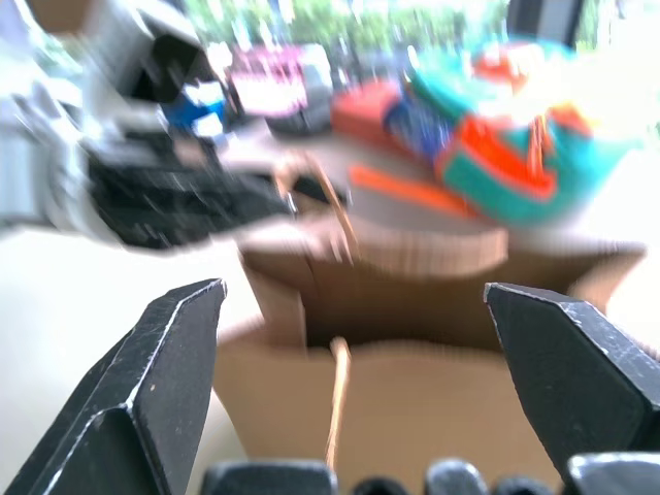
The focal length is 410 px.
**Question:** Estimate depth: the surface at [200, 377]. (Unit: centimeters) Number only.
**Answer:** 8.3

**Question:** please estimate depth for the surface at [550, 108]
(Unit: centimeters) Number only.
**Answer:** 36.5

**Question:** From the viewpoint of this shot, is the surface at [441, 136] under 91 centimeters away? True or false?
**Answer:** true

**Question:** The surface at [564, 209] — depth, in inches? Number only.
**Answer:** 15.8

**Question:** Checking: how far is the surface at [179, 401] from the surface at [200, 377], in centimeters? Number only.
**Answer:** 1.2

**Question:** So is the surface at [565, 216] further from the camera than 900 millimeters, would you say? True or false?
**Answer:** false

